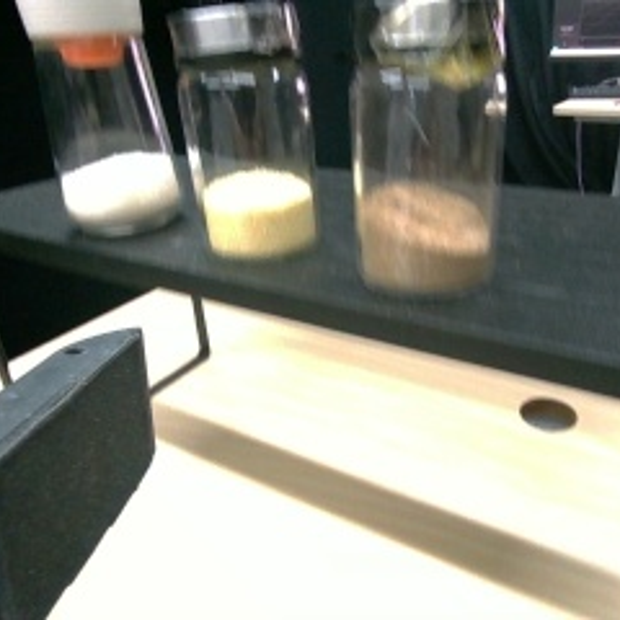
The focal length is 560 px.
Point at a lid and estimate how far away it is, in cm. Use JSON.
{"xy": [226, 29], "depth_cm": 22.2}
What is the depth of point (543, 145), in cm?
218.2
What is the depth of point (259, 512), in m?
0.41
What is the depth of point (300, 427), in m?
0.50
